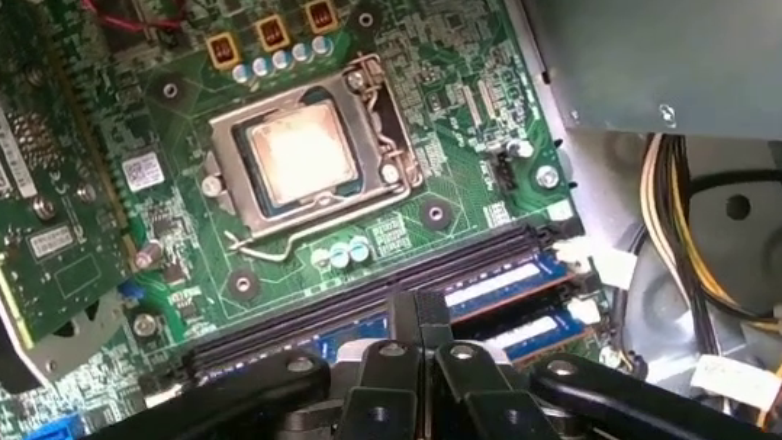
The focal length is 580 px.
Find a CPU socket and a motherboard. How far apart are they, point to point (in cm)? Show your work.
CPU socket: pixel (311, 159), depth ≈ 20.4 cm
Motherboard: pixel (261, 105), depth ≈ 20.4 cm
Gap across the image ≈ 2.6 cm
Depth gap = 20.4 − 20.4 = 0.0 cm
Total distance = √(gap across the image² + depth gap²) = √(2.6² + 0.0²) = 2.6 cm
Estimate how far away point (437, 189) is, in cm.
21.1
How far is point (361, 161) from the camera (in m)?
0.20
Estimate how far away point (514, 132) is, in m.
0.21
